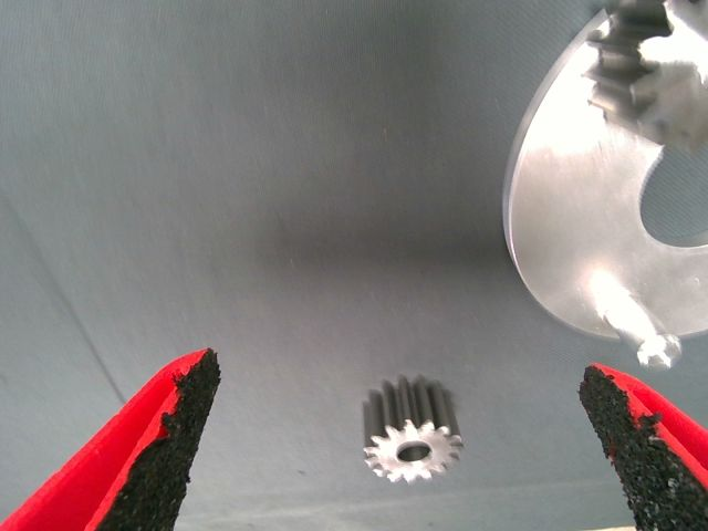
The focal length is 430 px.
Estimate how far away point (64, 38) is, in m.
0.115
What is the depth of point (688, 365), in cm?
19.1
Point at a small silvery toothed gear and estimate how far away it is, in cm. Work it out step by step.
Pixel: (414, 441)
Edge pixels: (413, 382), (413, 480)
Span in the image = 480 - 382 = 98 px
True span ≈ 4.3 cm
Distance from the camera = focal length × true span / span in the image = 430 × 4.3 / 98 = 18.9 cm
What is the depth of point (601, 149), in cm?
12.9
